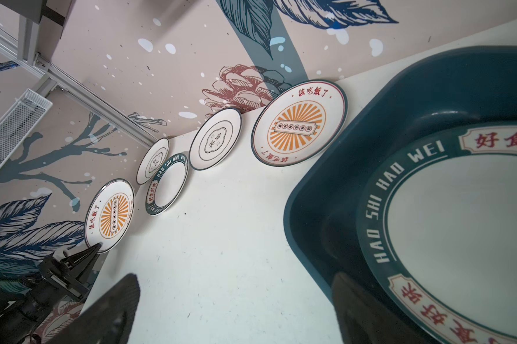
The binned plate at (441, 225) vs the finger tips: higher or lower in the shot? The binned plate at (441, 225) is higher in the shot.
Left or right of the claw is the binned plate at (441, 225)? Right, as far as I can tell.
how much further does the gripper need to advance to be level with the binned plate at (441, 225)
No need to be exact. About 7 centimetres.
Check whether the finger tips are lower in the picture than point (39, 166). Yes.
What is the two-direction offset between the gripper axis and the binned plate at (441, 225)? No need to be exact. You'd move 18 centimetres to the right and 3 centimetres down.
